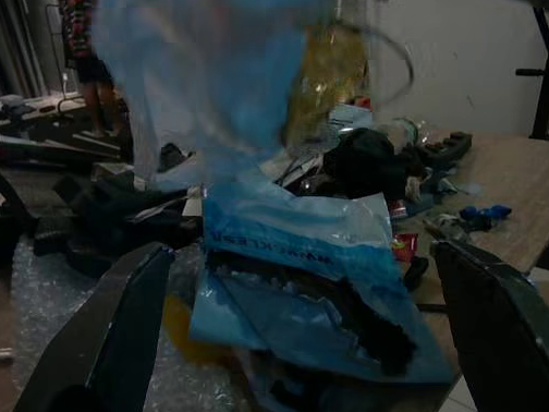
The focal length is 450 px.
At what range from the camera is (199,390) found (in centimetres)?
26.2

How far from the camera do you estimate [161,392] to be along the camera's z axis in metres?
0.258

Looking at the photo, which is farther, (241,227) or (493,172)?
(493,172)

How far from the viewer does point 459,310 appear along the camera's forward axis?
0.097m

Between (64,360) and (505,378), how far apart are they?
0.074m

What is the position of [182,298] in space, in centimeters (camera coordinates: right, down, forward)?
(-6.1, 6.1, 29.3)

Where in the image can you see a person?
(81, 36)

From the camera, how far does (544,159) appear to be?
0.653m

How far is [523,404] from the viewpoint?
0.072 metres

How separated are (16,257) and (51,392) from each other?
1.127 feet

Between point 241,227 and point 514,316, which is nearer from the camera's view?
point 514,316

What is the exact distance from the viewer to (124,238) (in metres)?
0.360

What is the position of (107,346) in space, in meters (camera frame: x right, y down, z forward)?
(-0.027, 0.022, 0.071)

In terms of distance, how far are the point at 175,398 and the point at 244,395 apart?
4.8 centimetres

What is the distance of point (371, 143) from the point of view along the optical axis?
458 mm

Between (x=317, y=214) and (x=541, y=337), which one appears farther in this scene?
(x=317, y=214)

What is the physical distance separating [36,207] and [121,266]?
1.108 ft

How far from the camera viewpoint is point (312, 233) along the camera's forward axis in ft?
1.066
